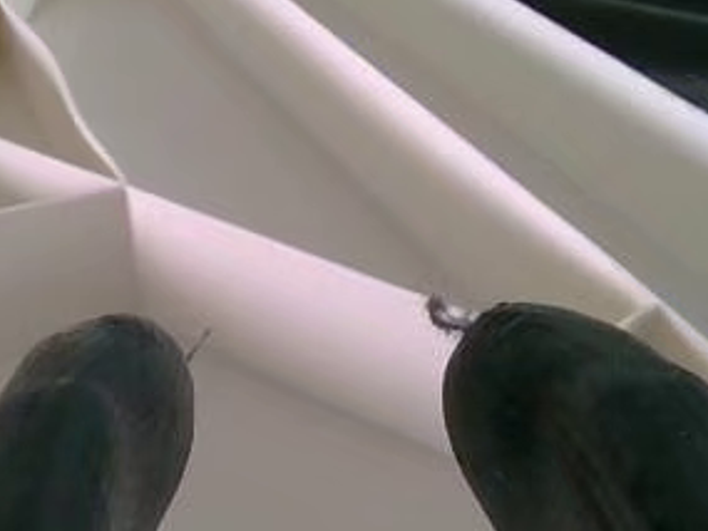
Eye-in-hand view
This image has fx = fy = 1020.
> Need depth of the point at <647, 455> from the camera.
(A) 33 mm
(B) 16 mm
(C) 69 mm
C
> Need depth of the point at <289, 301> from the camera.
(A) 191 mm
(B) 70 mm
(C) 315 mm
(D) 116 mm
A
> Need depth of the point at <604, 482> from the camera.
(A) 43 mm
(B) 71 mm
B
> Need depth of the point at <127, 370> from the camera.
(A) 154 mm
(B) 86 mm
B
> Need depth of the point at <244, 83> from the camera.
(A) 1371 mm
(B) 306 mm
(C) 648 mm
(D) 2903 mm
B
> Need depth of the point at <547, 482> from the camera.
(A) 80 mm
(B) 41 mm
A
